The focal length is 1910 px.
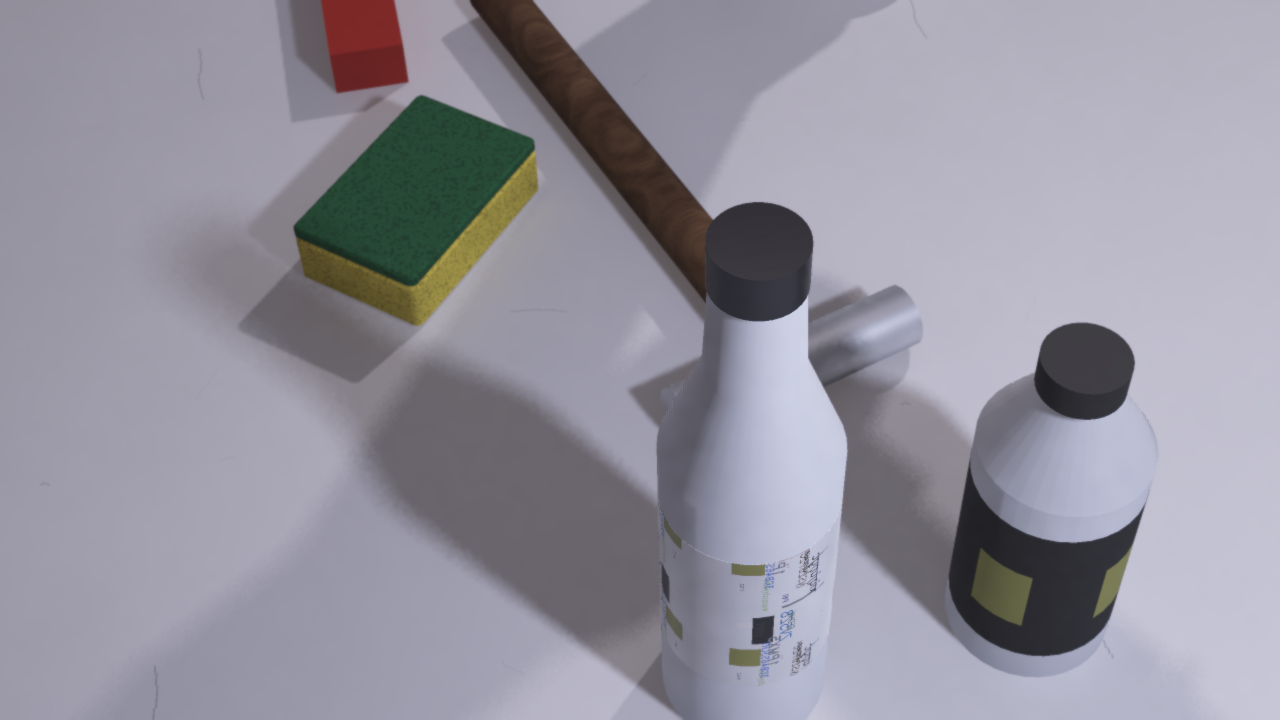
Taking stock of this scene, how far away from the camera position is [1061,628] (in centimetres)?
67.6

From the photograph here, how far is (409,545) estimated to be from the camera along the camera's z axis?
0.746 m

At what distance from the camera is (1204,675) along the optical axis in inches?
27.59

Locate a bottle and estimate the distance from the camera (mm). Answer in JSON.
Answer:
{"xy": [1051, 507], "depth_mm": 624}

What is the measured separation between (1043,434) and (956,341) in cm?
19.0

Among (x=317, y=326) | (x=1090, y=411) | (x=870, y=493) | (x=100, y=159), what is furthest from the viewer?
(x=100, y=159)

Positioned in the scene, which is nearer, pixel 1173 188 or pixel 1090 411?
pixel 1090 411

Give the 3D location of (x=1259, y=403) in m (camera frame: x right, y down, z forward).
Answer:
(0.254, 0.018, 0.781)

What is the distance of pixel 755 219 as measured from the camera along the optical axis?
53.4 centimetres

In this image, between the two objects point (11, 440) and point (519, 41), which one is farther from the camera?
point (519, 41)

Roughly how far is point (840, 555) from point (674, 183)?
19.2cm

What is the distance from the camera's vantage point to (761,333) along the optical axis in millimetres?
537

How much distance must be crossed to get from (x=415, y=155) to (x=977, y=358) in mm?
260

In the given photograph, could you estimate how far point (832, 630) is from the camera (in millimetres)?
717

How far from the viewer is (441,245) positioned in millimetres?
805

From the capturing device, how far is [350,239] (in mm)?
808

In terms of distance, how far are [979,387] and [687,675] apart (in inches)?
7.90

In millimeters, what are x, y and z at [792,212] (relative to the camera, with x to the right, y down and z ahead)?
(43, -41, 536)
